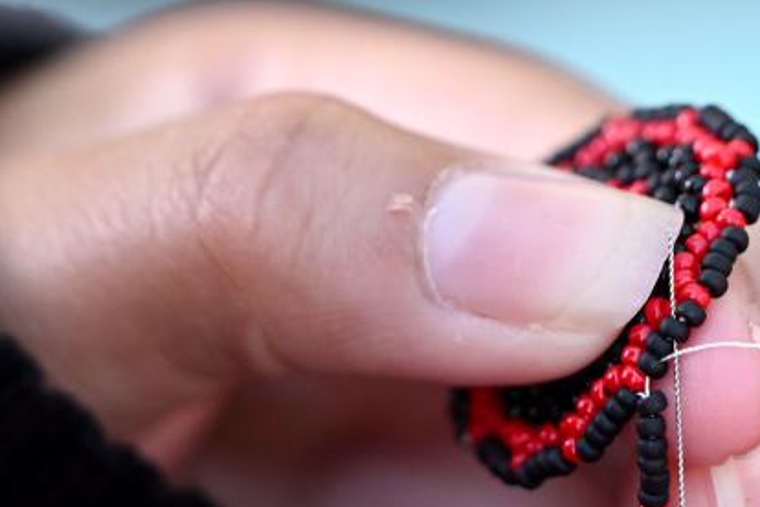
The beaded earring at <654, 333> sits 16.6 cm from the camera.
